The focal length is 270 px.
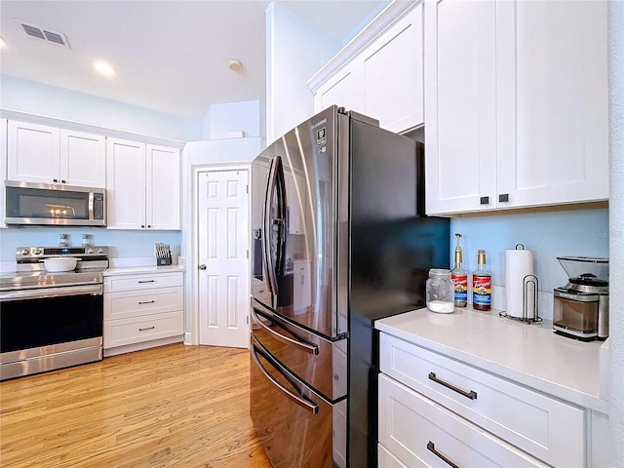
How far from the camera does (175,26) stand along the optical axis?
90.0 inches

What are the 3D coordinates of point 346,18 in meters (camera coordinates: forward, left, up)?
(2.15, -0.27, 1.69)

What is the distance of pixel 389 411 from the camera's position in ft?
3.42

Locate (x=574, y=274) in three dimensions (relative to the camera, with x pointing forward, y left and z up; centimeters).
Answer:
(103, -99, -15)

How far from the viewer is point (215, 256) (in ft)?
10.7

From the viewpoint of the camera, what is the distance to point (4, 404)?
6.79 ft

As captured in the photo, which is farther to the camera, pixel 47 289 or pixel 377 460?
pixel 47 289

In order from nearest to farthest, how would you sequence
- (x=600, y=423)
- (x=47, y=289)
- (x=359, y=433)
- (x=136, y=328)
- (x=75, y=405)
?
(x=600, y=423) → (x=359, y=433) → (x=75, y=405) → (x=47, y=289) → (x=136, y=328)

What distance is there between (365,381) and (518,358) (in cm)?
54

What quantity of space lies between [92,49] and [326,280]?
10.4ft

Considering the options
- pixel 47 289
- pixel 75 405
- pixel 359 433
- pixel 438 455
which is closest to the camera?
pixel 438 455

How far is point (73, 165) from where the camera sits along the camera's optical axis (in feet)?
9.70

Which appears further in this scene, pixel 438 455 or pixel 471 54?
pixel 471 54

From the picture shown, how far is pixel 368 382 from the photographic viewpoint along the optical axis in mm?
1105

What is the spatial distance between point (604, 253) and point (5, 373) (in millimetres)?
4155

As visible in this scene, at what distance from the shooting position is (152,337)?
123 inches

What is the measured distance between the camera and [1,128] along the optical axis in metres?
2.63

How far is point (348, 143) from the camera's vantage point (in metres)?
1.07

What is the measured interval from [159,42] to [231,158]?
1.19 metres

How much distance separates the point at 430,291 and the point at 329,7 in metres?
2.13

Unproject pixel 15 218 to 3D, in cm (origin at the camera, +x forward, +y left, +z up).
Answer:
(267, 288, 15)

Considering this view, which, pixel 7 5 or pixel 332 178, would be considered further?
pixel 7 5

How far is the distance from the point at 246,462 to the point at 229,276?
1963mm
